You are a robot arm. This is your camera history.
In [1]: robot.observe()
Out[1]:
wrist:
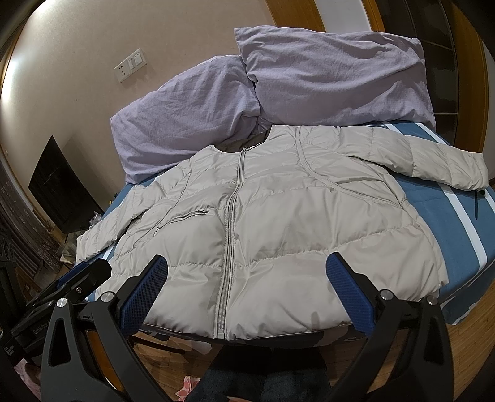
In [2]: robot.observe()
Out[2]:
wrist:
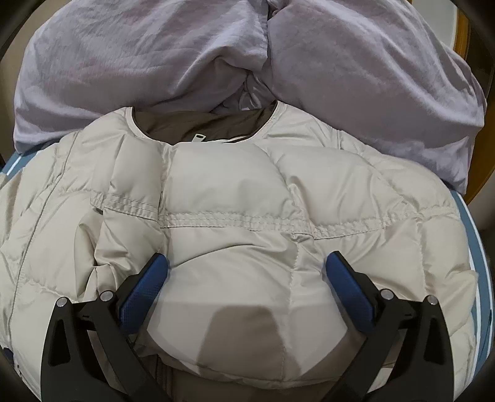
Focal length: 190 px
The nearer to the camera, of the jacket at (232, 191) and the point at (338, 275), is the point at (338, 275).
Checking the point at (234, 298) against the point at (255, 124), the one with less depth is the point at (234, 298).
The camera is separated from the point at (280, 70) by 7.6 in.
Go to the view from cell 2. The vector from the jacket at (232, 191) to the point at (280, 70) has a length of 7.2 in.
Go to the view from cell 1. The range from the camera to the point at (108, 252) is 15.8 in.
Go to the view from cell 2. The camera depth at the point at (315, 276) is 3.8 in.
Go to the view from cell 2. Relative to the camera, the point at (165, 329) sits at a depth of 2.8 in.
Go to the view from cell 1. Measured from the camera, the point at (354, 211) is 8.5 in away.
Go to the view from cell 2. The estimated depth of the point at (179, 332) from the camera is 2.7 in.
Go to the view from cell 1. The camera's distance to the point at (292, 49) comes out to 15.4 in.
